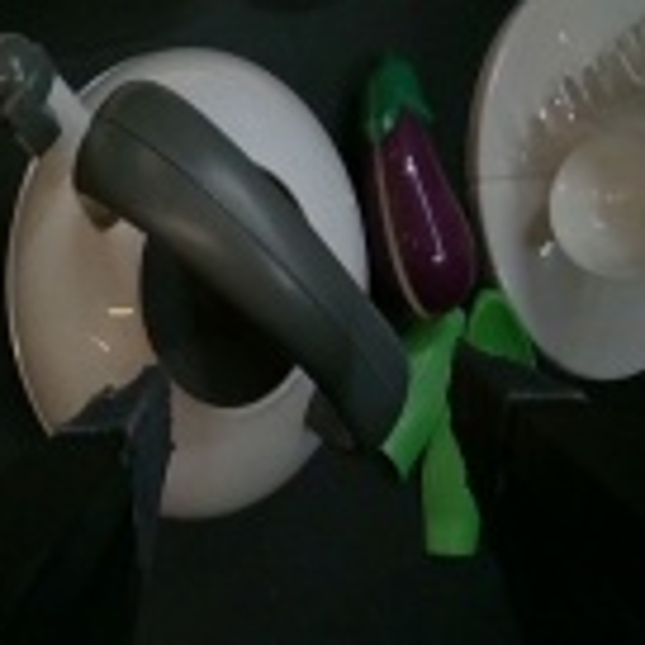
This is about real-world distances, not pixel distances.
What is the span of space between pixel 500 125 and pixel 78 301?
8.12 inches

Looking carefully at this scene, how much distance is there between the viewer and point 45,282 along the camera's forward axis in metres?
0.235

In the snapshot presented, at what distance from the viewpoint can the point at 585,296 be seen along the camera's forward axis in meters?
0.365

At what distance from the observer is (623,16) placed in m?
0.371

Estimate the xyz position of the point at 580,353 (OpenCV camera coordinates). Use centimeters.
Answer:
(12.3, 1.1, 36.6)

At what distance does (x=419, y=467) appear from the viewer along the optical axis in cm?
34.5

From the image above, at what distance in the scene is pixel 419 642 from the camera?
34.3cm

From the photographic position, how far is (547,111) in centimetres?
35.2

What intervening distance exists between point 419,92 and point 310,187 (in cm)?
7.4

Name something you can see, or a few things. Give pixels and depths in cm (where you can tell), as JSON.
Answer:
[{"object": "pot", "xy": [196, 315]}, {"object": "dark arched handle", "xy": [244, 211]}, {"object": "eggplant", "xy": [424, 206], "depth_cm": 29.7}]

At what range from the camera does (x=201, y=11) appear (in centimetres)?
29.9

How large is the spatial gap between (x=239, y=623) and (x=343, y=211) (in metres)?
0.137

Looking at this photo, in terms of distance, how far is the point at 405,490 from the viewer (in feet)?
1.121

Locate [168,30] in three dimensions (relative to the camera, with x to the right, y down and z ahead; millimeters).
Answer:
(-62, -88, 294)
